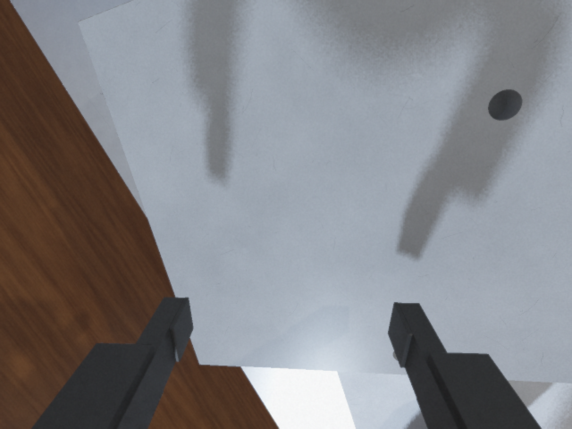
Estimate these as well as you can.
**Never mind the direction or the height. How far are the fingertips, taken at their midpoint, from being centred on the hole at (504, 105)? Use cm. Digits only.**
11

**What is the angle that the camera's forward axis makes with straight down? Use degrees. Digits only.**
25

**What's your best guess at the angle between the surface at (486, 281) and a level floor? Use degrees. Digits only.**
0

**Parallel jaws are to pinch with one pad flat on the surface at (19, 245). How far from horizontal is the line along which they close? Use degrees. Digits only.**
0

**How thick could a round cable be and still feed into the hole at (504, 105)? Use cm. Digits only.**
1

